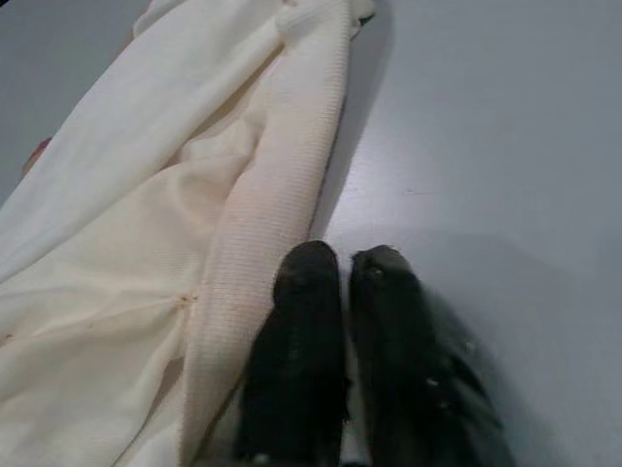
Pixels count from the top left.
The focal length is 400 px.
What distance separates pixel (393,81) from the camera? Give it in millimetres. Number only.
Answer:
125
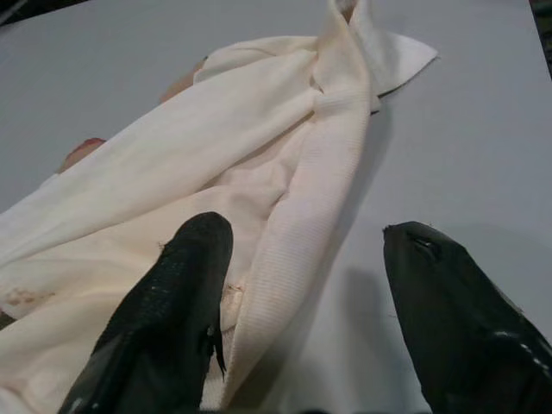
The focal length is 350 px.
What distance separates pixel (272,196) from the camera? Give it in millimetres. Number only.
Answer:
157
